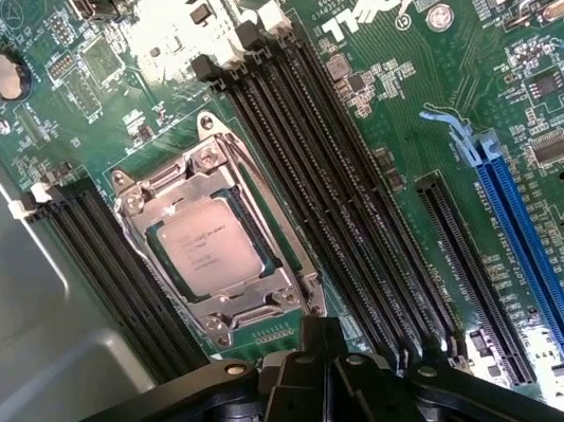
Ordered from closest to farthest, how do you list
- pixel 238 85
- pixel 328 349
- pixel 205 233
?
pixel 328 349
pixel 238 85
pixel 205 233

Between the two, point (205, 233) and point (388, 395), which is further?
point (205, 233)

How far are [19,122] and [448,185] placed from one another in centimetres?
19.8

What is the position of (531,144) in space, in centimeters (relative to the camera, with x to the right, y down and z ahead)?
(8.3, -2.2, 13.6)

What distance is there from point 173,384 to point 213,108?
10.8 centimetres

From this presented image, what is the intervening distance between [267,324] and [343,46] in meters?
0.126

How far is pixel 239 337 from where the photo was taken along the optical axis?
20.6 centimetres

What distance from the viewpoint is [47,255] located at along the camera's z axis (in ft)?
0.718

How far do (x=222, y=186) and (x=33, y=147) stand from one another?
108 mm

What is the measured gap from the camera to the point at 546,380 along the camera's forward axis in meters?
0.164

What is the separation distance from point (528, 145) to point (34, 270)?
227mm

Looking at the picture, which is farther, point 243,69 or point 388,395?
point 243,69

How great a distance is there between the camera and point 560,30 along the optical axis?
4.85 inches

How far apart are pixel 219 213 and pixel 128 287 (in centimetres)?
7.6

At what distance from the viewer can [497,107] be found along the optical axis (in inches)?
5.34

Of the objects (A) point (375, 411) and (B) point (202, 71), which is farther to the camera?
(B) point (202, 71)

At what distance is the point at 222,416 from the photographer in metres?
0.100

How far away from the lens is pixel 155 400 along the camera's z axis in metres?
0.090

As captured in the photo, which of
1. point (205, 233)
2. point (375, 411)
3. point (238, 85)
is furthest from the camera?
point (205, 233)

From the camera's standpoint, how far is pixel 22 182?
8.51 inches

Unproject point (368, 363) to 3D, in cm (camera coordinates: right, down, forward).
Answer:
(2.3, 4.0, 10.9)

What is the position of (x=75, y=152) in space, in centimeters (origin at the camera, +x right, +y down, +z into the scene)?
(-9.8, -2.8, 19.8)

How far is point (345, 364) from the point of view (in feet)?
0.356
